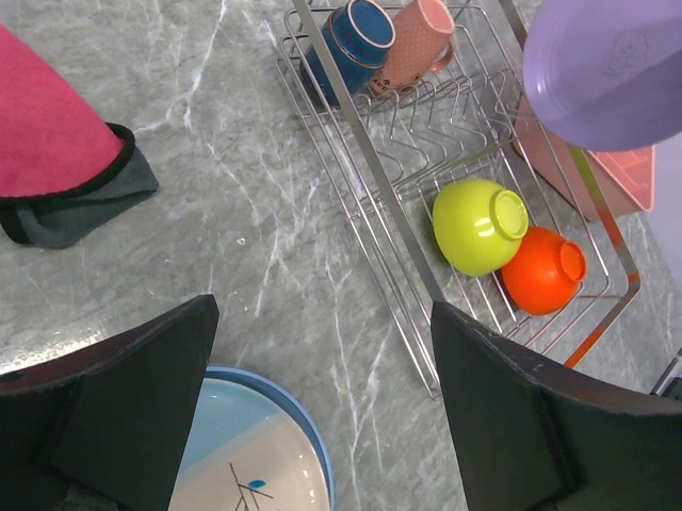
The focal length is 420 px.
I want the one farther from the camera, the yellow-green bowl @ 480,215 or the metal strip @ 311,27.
The yellow-green bowl.
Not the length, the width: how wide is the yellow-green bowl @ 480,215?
3.9 inches.
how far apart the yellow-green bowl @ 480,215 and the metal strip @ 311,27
9.3 inches.
